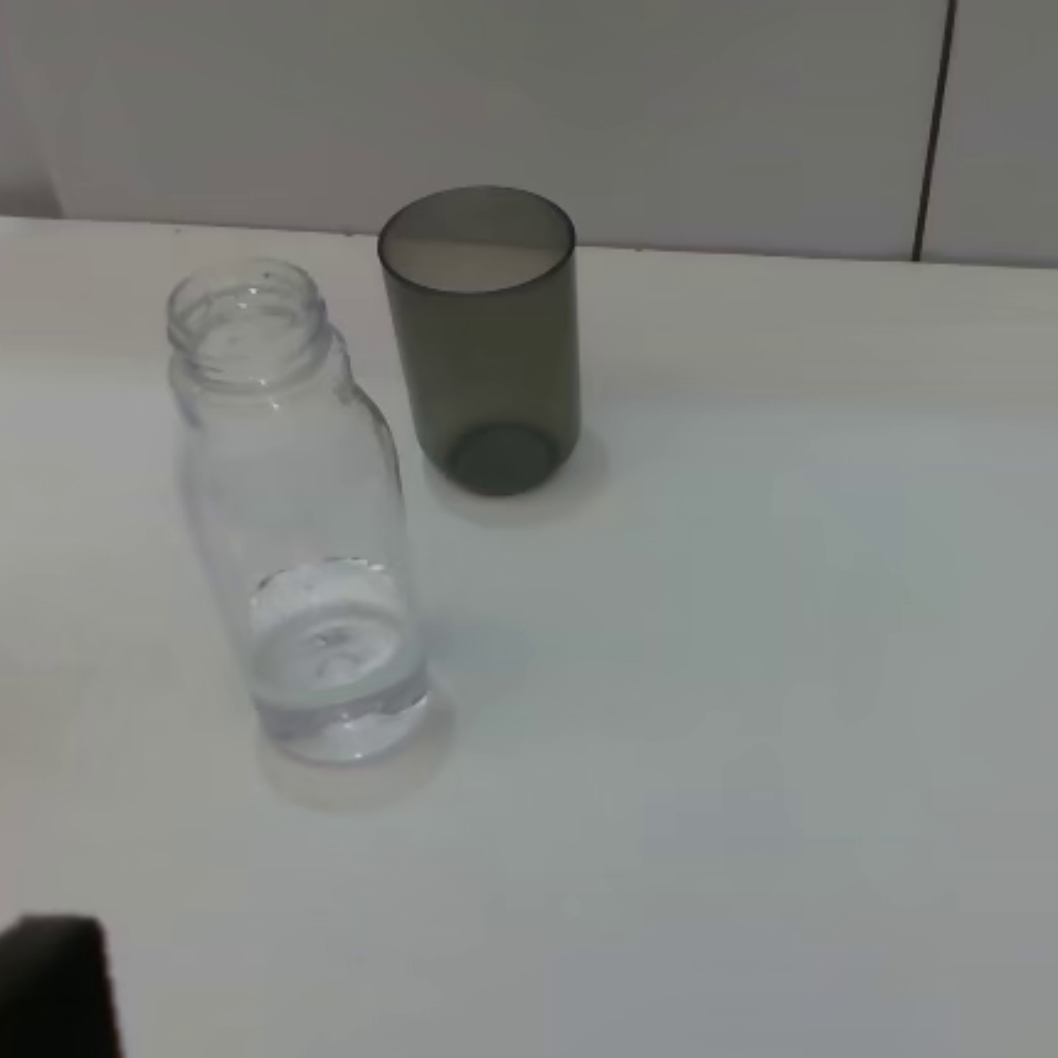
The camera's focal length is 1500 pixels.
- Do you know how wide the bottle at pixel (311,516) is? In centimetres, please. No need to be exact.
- roughly 6cm
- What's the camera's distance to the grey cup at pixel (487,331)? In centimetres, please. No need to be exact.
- roughly 49cm
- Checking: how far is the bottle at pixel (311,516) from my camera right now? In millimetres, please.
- roughly 395mm
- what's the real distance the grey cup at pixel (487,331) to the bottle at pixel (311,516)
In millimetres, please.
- roughly 120mm
